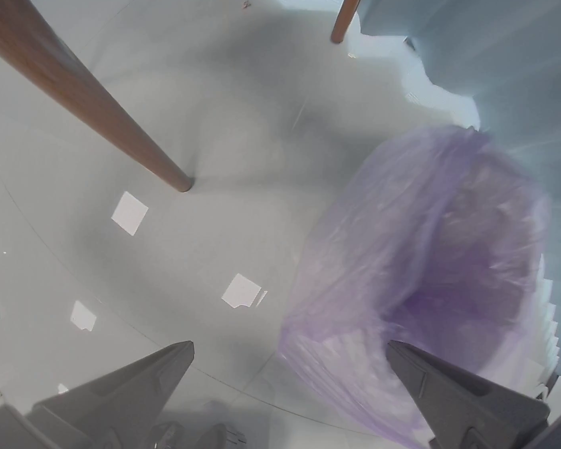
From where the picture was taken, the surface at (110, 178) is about 32 centimeters away.
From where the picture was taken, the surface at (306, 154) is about 35 centimeters away.
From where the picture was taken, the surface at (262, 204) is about 35 centimeters away.
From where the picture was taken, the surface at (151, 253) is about 33 centimeters away.
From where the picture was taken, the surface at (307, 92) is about 35 centimeters away.
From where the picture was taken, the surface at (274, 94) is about 35 centimeters away.
